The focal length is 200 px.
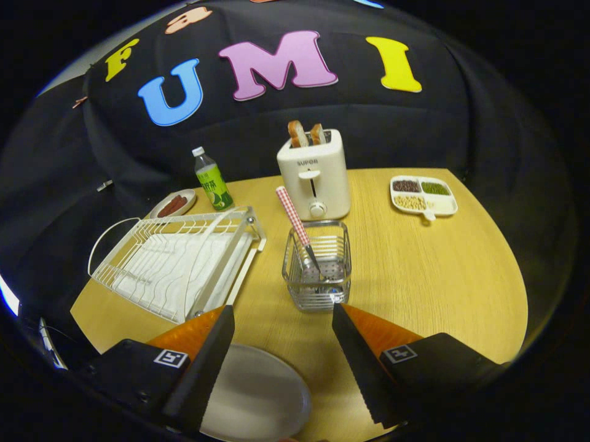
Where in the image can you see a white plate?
(260, 393)

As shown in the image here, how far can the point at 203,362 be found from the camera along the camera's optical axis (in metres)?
0.064

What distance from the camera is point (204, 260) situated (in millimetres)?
373

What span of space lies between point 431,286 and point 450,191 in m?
0.283

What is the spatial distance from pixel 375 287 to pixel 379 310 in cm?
4.1

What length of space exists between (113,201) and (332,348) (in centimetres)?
125.8

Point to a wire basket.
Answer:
[312,273]

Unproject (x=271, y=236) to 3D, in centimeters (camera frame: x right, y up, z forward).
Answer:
(-4.7, -3.5, 40.6)

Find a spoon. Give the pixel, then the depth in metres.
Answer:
(296, 226), 0.249 metres

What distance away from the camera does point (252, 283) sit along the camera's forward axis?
309 mm

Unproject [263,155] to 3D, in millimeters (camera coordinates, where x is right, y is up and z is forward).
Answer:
(-111, 270, 681)

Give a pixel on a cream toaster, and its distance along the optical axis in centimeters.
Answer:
[314, 175], 31.7 centimeters

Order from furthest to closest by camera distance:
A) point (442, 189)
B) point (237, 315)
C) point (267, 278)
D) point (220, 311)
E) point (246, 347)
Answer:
point (442, 189) > point (267, 278) > point (237, 315) > point (246, 347) > point (220, 311)

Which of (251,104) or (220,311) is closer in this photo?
(220,311)

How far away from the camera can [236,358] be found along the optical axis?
0.192 m

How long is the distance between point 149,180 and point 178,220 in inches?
26.17

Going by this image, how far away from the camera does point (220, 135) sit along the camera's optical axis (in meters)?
0.635

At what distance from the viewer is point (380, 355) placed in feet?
0.223

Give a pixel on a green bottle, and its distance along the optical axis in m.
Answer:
(212, 180), 0.458 m

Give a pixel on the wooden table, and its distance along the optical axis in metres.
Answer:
(426,276), 0.239 metres

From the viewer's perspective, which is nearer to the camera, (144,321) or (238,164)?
(144,321)

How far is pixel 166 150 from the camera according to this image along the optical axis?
2.252 feet

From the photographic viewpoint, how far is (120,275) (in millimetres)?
375
